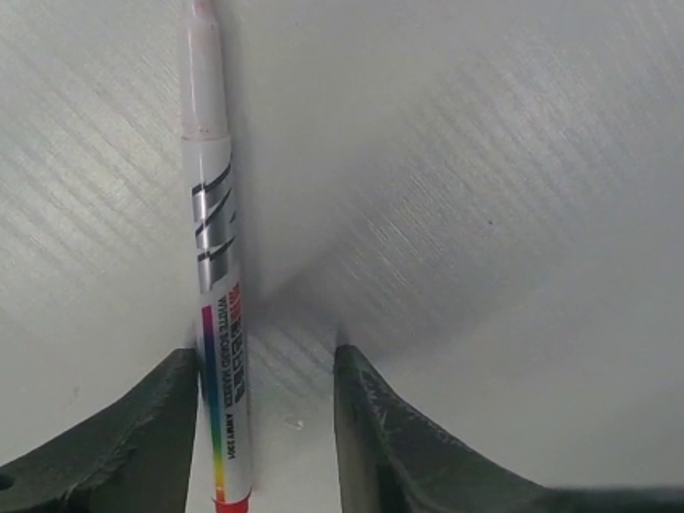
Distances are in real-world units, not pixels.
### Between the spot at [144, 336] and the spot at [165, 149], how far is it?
4.6 cm.

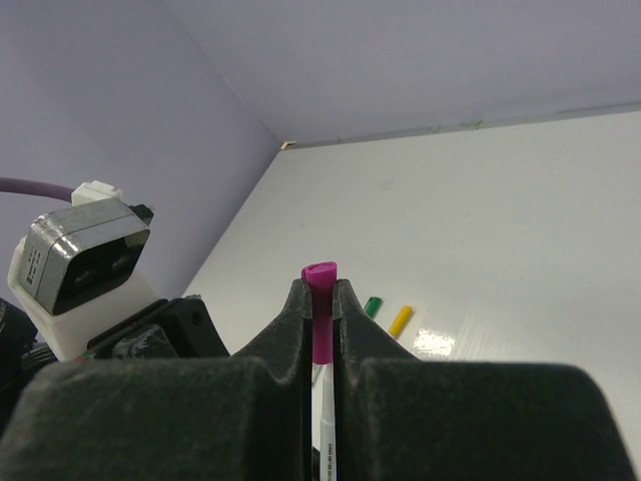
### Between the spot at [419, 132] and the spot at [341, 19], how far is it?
23.6 cm.

